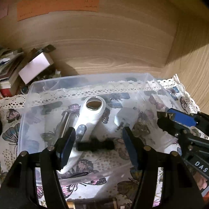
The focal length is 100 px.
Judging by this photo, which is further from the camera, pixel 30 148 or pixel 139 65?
pixel 139 65

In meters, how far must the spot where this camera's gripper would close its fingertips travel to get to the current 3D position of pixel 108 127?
0.06

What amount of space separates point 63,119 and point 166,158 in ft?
0.57

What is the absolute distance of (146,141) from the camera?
179 mm

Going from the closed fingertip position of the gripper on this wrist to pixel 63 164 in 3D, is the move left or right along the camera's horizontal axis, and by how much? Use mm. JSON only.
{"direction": "left", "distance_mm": 25}

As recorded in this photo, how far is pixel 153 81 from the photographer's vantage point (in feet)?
0.67

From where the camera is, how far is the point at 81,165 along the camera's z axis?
0.13 meters

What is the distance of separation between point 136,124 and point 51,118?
18.0cm

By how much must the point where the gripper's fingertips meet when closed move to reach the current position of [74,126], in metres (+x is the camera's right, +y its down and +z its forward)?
(-0.043, 0.003, 0.029)

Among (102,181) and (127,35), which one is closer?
(102,181)

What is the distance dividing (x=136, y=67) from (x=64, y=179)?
0.38 metres

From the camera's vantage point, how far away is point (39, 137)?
0.477 ft

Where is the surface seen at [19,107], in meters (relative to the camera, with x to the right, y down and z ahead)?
(-0.179, 0.008, 0.153)

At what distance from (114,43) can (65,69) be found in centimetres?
16.3

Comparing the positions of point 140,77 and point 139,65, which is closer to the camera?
point 140,77

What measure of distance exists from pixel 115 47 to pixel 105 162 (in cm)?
29.0

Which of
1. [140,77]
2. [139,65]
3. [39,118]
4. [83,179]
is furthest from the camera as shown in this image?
[139,65]

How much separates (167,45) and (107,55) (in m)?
0.26

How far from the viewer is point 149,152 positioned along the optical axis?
0.07 metres

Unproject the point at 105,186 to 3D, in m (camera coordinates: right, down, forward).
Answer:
(0.004, 0.127, 0.114)

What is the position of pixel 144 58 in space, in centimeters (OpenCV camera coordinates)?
(14.8, -16.9, 31.3)

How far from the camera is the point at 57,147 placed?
0.07 metres

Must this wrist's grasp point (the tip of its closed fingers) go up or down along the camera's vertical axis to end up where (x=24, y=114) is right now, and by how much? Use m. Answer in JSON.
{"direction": "up", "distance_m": 0.020}

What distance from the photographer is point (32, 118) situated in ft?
0.53

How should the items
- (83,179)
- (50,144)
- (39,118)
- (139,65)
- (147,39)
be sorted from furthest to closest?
(139,65), (147,39), (39,118), (50,144), (83,179)

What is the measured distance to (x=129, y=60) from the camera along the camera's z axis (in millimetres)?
305

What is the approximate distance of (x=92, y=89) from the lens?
241 millimetres
